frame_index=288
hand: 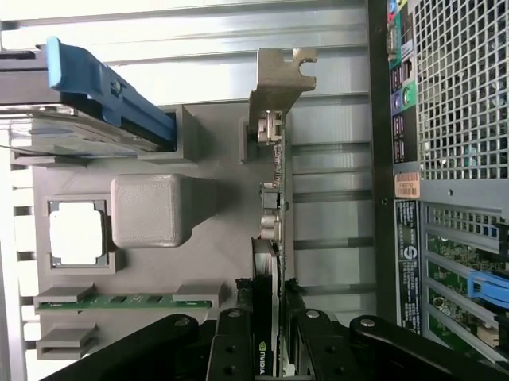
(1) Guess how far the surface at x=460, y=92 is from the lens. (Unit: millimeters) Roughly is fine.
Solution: Its depth is about 162 millimeters.
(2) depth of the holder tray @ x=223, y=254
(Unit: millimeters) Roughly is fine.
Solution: 262 millimeters.
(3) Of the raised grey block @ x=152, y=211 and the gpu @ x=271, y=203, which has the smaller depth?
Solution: The closer one is the raised grey block.
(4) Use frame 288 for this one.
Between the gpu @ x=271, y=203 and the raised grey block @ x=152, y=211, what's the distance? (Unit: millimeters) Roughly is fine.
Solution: Straight line: 57 millimeters.
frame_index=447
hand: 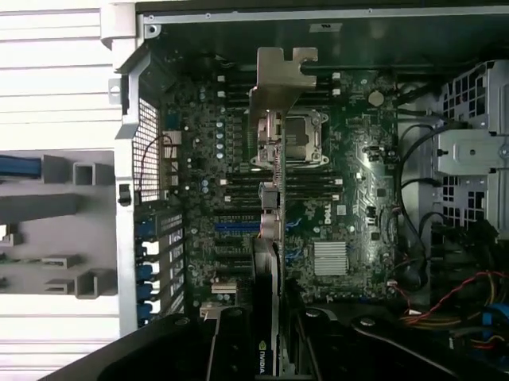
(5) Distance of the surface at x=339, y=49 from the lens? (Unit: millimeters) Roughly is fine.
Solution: It's about 352 millimeters away.
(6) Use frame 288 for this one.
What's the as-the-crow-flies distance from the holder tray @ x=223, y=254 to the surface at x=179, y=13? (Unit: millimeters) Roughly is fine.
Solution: About 208 millimeters apart.
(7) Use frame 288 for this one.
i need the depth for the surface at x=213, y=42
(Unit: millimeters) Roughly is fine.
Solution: It's 263 millimeters away.
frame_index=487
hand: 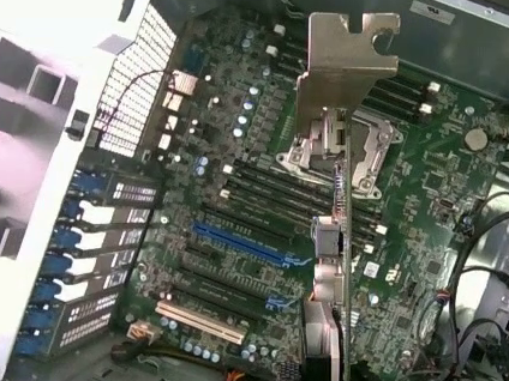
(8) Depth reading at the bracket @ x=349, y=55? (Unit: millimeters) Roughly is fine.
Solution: It's roughly 123 millimeters from the lens.
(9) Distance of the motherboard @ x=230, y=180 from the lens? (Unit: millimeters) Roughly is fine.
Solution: 443 millimeters or so.
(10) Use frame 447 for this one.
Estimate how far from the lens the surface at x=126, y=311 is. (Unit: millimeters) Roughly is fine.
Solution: Close to 279 millimeters.
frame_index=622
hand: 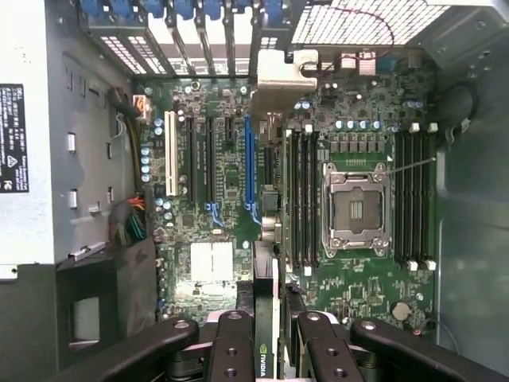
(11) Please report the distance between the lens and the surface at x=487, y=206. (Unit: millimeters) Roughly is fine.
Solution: Roughly 275 millimeters.
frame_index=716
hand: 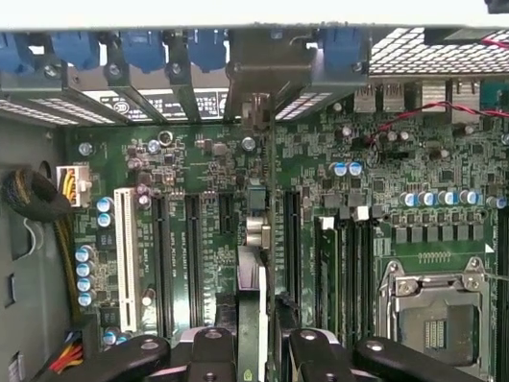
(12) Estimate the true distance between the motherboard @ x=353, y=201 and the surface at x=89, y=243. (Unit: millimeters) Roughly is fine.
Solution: Looks like 167 millimeters.
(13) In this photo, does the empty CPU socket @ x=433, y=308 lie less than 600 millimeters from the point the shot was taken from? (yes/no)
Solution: Yes
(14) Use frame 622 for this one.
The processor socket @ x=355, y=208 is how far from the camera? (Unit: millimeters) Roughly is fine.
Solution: About 342 millimeters from the camera.
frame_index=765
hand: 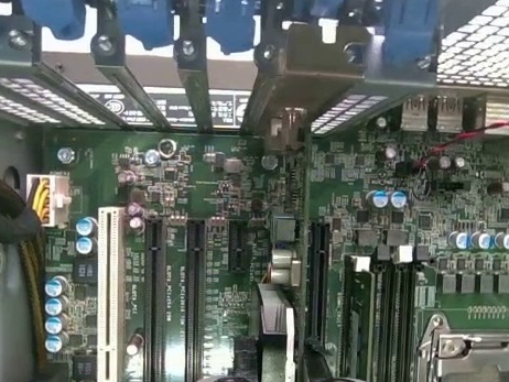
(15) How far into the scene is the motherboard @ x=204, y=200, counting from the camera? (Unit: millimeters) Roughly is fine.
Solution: Estimated at 220 millimeters.
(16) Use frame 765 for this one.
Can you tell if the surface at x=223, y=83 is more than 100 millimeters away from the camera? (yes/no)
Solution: Yes
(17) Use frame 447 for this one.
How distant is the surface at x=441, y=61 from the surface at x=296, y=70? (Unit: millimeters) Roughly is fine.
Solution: They're about 362 millimeters apart.
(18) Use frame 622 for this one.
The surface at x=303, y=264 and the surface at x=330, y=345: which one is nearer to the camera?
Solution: Pretty sure it's the surface at x=330, y=345.
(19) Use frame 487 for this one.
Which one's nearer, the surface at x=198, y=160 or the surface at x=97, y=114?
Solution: I'd say the surface at x=97, y=114.
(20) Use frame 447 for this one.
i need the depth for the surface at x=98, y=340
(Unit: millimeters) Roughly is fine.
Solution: 455 millimeters or so.
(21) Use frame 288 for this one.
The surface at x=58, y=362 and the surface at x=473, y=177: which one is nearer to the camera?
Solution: It looks like the surface at x=473, y=177 is nearer.
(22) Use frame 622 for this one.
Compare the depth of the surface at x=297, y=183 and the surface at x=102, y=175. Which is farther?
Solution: It would be the surface at x=297, y=183.
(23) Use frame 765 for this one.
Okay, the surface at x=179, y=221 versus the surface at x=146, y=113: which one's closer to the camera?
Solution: Pretty sure it's the surface at x=146, y=113.
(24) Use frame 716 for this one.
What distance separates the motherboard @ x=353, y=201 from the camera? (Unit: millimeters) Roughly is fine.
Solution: 242 millimeters or so.
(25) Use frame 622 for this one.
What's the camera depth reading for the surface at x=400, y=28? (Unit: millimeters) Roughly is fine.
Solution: Depth: 263 millimeters.
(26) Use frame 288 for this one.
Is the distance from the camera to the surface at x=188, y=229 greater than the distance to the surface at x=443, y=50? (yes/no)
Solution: No
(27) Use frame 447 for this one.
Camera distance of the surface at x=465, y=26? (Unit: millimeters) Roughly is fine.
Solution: Estimated at 289 millimeters.
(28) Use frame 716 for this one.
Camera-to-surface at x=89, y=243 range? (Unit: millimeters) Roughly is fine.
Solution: It's 230 millimeters away.
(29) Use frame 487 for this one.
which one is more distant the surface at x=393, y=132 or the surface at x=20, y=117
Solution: Probably the surface at x=20, y=117.
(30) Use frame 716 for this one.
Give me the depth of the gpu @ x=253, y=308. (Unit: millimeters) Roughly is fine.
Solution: Close to 132 millimeters.
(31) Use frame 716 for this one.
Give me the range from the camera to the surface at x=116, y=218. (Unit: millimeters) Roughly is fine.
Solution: Maybe 223 millimeters.
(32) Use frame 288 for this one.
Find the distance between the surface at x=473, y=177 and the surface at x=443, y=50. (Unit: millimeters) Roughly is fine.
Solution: That's roughly 76 millimeters.
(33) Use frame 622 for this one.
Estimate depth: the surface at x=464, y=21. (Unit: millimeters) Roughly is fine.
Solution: Roughly 233 millimeters from the viewpoint.
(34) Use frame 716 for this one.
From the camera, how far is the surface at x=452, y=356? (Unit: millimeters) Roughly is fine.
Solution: 258 millimeters or so.
